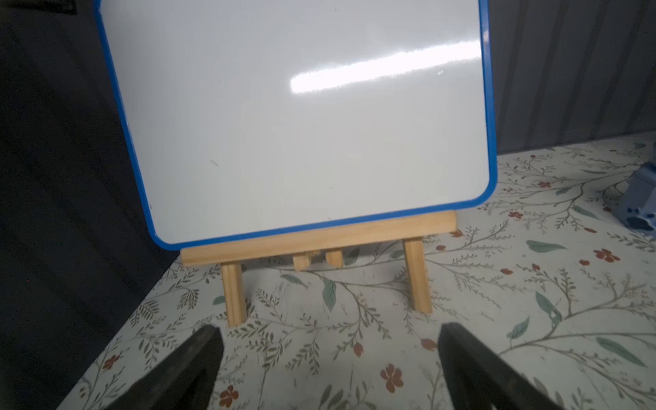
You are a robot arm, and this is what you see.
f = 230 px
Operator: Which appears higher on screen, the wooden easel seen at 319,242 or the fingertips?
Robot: The wooden easel seen at 319,242.
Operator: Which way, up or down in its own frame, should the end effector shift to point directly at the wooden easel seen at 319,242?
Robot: Down.
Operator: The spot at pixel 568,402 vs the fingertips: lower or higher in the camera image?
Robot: Lower.
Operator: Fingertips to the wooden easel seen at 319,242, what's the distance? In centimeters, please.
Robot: 9 cm.
